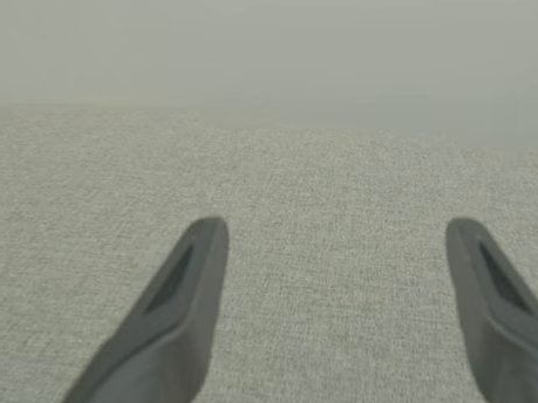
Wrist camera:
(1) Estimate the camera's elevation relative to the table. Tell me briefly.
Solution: It's 17 centimeters up.
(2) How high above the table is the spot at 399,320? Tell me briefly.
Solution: It's 0 centimeters up.
